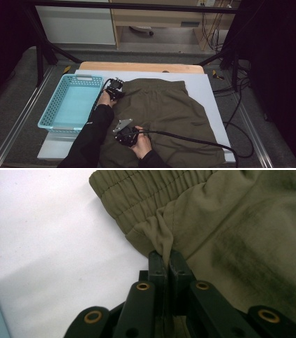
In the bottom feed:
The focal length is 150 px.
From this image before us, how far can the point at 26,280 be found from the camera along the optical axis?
11.3 cm

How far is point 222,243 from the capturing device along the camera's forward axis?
0.345 feet

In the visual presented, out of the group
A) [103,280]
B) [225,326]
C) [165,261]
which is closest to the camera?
[225,326]

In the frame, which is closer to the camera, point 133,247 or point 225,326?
point 225,326

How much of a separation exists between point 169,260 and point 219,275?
37mm

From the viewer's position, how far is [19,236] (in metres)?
0.12

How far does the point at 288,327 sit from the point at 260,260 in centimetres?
5.5

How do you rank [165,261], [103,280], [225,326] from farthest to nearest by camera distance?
[103,280] > [165,261] > [225,326]

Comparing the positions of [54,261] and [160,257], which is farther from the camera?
[54,261]

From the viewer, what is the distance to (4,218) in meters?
0.13

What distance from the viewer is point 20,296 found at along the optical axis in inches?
4.33

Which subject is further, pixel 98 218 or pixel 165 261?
pixel 98 218

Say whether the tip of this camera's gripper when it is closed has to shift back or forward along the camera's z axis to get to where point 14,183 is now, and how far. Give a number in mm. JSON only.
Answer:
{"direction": "forward", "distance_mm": 22}

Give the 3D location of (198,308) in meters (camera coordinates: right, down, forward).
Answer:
(0.020, 0.022, 0.060)

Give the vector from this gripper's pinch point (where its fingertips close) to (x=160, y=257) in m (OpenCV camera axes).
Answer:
(-0.002, -0.005, -0.018)

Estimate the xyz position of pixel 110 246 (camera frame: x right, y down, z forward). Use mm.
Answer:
(-30, -6, 119)

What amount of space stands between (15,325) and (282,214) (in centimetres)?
20.2

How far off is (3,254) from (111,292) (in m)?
0.09

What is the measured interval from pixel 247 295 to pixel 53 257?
0.14 m

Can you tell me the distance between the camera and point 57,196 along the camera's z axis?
132 mm

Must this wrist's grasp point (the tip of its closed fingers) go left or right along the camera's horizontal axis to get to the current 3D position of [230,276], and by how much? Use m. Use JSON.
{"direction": "right", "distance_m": 0.044}

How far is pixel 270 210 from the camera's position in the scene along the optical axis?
0.357 feet

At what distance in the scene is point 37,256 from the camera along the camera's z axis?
0.12 metres

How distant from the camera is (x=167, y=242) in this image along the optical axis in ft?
0.31

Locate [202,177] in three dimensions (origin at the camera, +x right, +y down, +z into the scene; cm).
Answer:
(4.0, -5.6, 11.1)

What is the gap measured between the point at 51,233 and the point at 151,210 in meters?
0.08

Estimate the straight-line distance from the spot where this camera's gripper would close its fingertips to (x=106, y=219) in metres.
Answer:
0.06
